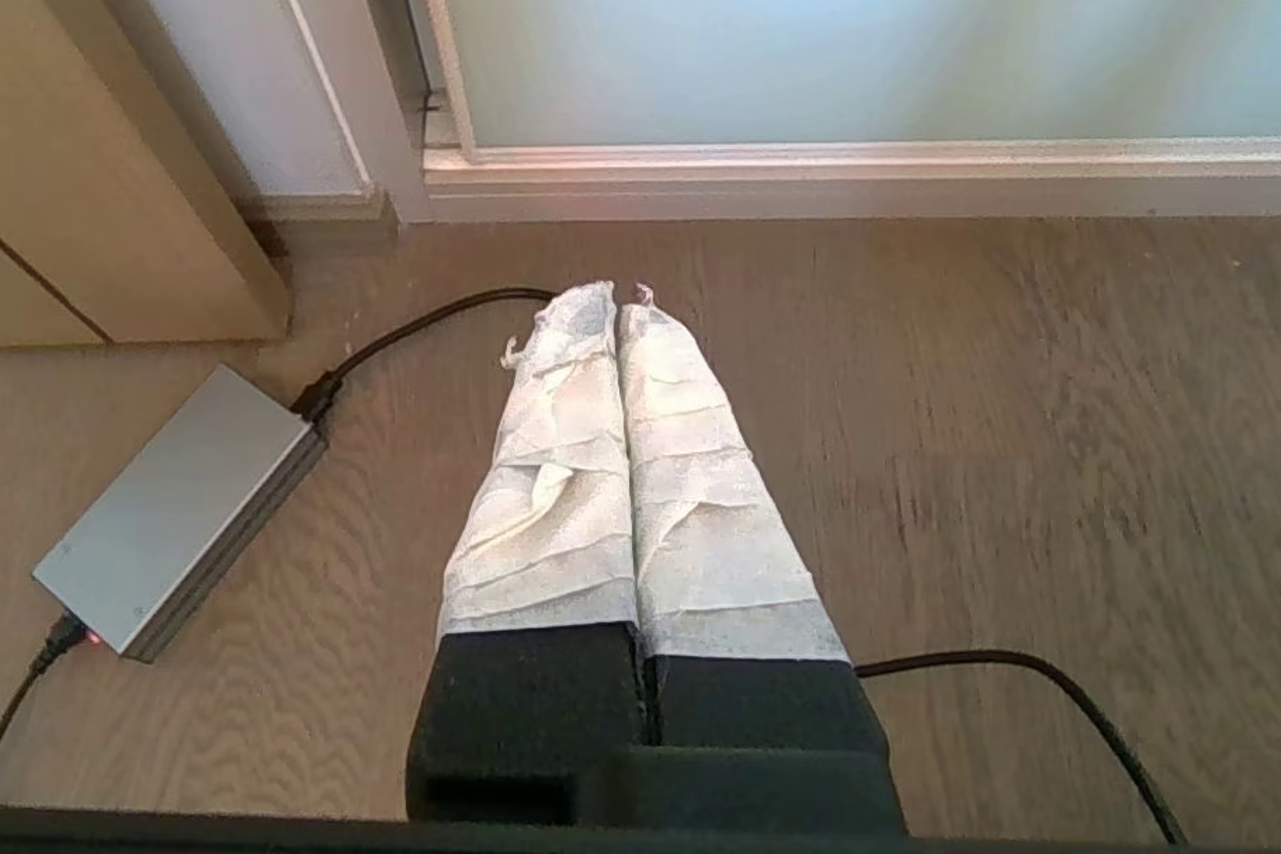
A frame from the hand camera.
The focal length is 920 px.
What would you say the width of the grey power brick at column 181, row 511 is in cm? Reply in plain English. I'd estimate 11.6 cm.
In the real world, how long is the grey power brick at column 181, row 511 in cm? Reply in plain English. Estimated 22.0 cm.
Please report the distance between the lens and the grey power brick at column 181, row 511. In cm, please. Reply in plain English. The depth is 71.5 cm.
